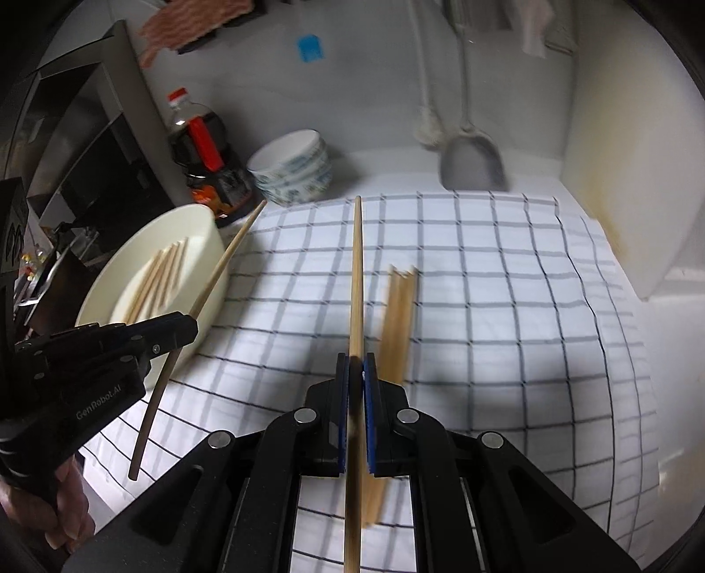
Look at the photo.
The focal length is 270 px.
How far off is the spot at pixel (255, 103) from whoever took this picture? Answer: about 34.4cm
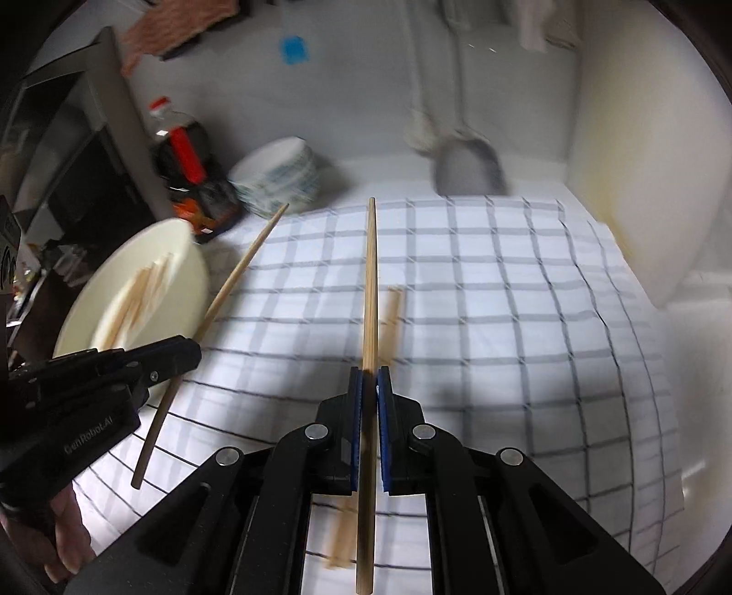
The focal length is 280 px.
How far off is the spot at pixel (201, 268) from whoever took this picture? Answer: about 28.9cm
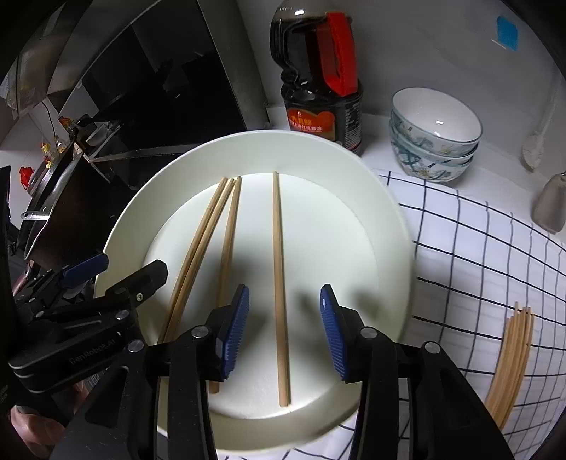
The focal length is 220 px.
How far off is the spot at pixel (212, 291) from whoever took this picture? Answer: about 19.8cm
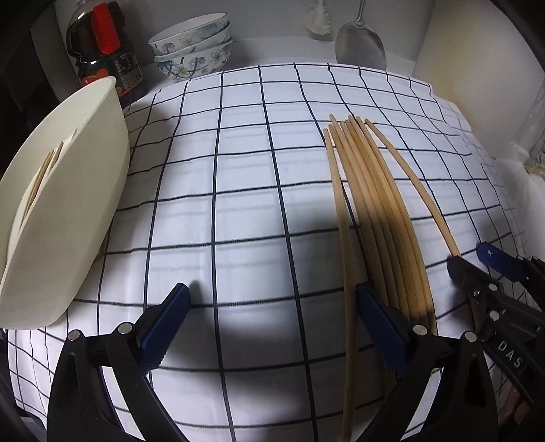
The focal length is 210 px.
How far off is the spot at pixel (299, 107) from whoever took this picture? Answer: about 19.8cm
